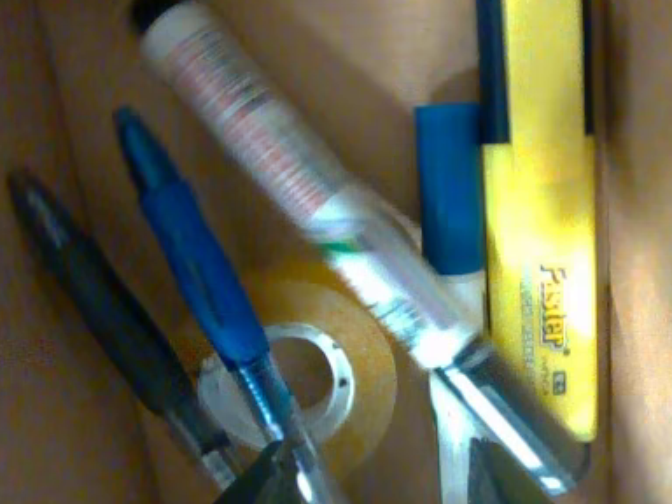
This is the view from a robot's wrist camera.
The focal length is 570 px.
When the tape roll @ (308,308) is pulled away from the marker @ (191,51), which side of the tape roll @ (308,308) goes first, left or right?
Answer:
Right.
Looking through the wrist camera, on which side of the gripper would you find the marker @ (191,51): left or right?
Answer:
Left.
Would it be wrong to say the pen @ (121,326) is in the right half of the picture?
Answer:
Yes.
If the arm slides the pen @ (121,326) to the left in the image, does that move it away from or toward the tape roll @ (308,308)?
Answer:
Away from.
